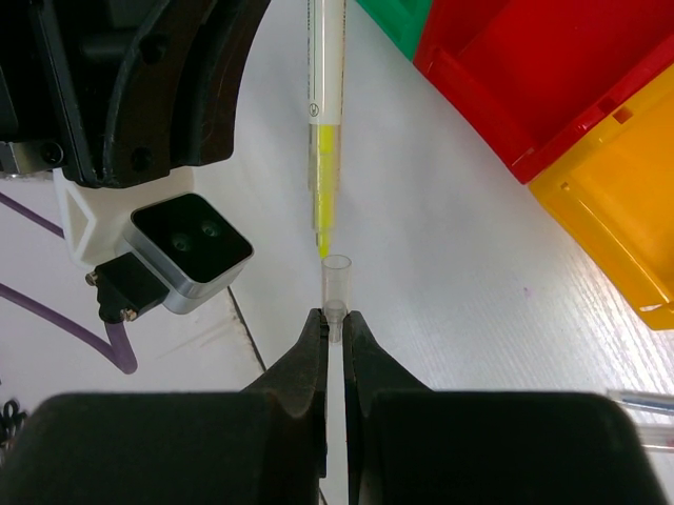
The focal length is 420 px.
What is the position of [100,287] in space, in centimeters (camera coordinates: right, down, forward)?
(-8.8, 1.2, 15.0)

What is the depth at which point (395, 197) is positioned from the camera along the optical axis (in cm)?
34.5

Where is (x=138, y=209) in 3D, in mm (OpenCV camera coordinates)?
(-79, -18, 160)

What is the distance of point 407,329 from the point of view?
1.159 ft

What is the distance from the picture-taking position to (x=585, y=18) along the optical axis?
271 millimetres

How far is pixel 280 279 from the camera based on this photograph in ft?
1.326

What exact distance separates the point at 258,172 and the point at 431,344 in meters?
0.227

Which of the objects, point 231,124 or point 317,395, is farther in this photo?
point 231,124

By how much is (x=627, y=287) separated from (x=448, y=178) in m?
0.142

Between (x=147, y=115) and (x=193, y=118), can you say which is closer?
(x=147, y=115)

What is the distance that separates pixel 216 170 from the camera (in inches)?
16.71

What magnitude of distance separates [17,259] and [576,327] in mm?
711

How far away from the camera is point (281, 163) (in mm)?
389

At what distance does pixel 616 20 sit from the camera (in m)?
0.264

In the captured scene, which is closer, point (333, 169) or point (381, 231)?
point (333, 169)

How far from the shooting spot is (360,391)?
0.076m

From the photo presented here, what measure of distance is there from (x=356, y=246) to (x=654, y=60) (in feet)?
0.766

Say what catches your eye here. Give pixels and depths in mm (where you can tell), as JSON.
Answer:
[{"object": "small clear cap", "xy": [336, 277]}, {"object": "green bin", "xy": [404, 21], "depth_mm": 284}]
